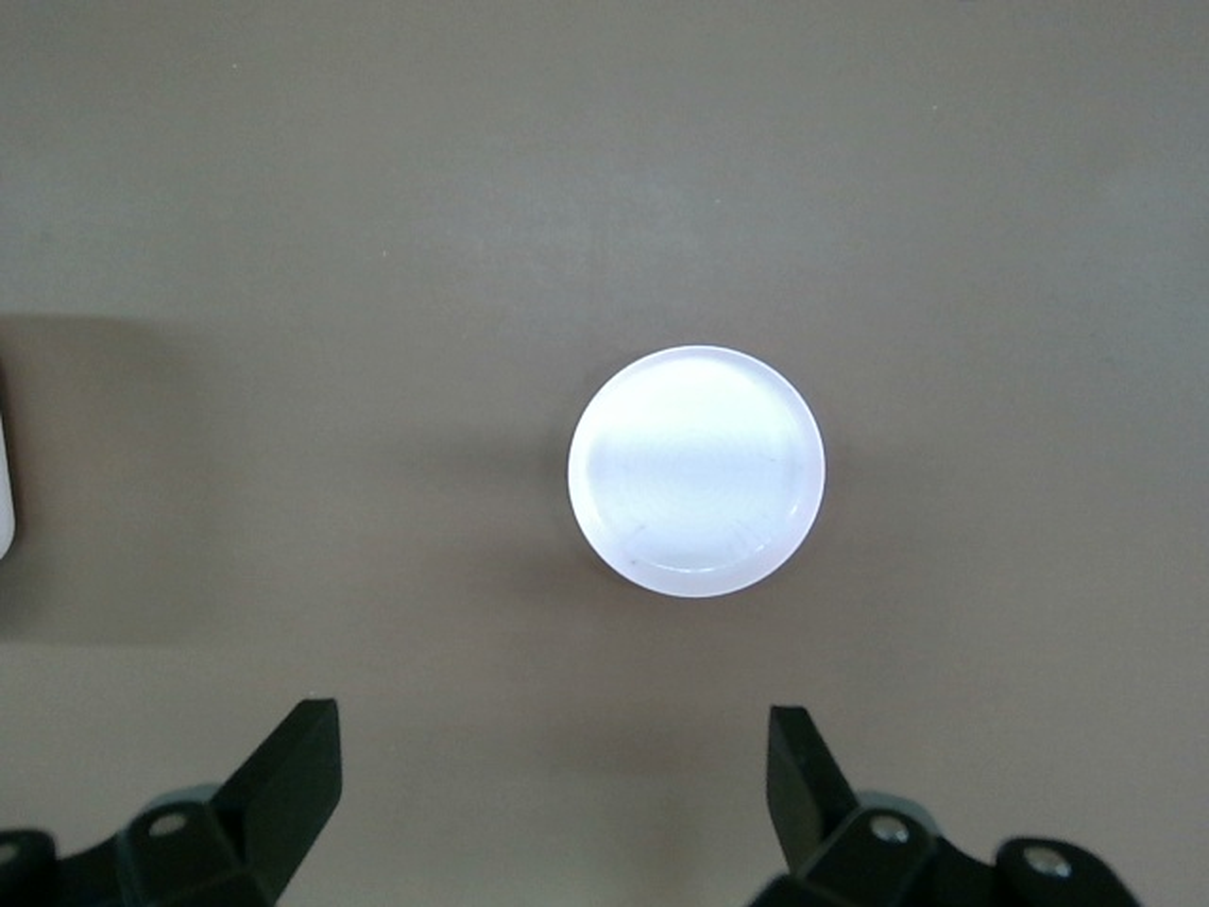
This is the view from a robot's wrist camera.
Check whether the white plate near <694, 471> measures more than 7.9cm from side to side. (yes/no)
Yes.
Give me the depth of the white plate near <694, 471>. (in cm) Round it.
54cm.
